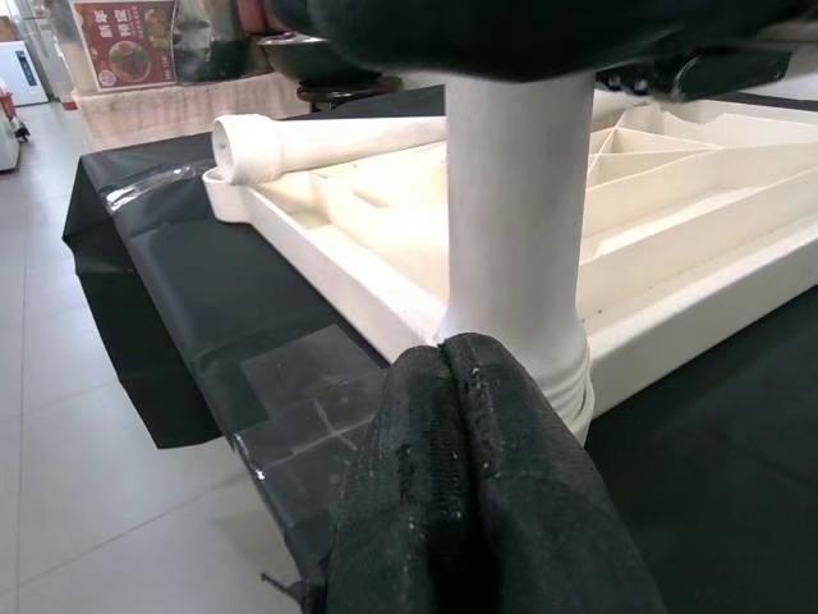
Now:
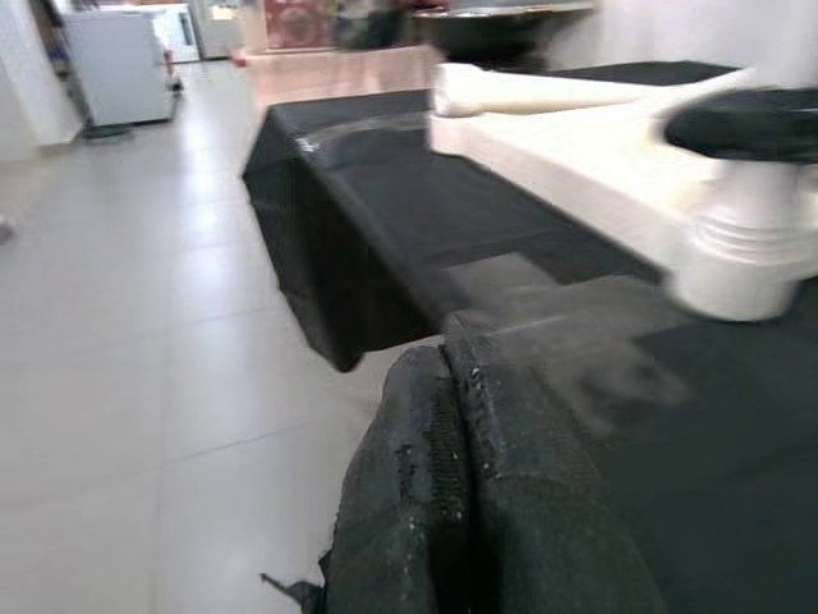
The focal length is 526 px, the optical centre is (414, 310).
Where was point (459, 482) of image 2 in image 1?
on the gripper
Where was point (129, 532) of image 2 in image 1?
out of view
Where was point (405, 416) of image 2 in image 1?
on the gripper
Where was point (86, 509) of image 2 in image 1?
out of view
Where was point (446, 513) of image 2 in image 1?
on the gripper
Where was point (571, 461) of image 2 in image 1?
on the gripper
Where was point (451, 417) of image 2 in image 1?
on the gripper
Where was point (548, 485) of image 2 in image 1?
on the gripper
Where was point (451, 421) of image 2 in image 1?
on the gripper
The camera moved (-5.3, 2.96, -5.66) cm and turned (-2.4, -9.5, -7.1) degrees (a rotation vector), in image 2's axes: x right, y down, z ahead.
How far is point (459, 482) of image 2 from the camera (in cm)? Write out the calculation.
In image 1: it moves with the camera, so can't triangulate
Estimated depth ≈ 6.2 cm
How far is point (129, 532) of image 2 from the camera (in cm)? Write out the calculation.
In image 1: out of view, so can't triangulate
Estimated depth ≈ 80.8 cm
